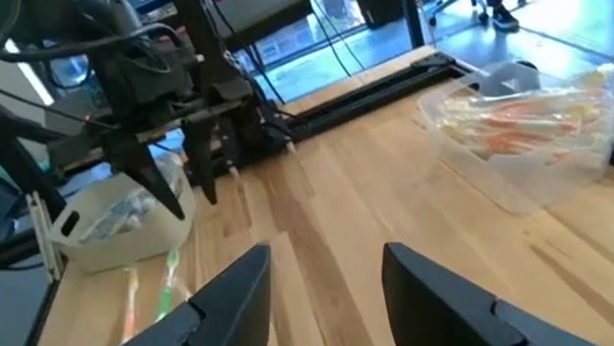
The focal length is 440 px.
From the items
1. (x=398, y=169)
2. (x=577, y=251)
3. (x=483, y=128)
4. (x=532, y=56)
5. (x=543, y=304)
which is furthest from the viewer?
(x=532, y=56)

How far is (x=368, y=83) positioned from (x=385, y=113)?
10.4 centimetres

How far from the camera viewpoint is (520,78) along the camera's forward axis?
58.9 centimetres

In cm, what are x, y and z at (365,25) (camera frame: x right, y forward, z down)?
(48.1, 369.3, -122.2)

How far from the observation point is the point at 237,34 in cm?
104.7

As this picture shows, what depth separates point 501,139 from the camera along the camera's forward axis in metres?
0.51

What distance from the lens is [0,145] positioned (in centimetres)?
65.1

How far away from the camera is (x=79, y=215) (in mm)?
691

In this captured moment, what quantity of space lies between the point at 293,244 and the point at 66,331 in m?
0.32

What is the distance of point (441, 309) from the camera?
0.240ft

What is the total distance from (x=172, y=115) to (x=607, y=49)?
2633 mm

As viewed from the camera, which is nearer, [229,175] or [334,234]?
[334,234]

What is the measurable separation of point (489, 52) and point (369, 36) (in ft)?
3.82

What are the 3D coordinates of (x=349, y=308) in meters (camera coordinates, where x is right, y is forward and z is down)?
(0.042, 0.445, 0.137)

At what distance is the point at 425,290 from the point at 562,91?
0.47m

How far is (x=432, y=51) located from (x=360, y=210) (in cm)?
47.4

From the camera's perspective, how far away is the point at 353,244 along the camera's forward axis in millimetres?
520

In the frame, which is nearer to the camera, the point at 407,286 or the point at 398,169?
the point at 407,286

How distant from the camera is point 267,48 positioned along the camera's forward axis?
3803 mm

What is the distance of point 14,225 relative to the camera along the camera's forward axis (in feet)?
9.83

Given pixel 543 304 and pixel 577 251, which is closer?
pixel 543 304

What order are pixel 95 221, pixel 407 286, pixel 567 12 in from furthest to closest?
pixel 567 12
pixel 95 221
pixel 407 286

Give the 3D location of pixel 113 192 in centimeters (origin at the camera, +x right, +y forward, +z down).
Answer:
(-31.4, 70.2, 3.2)
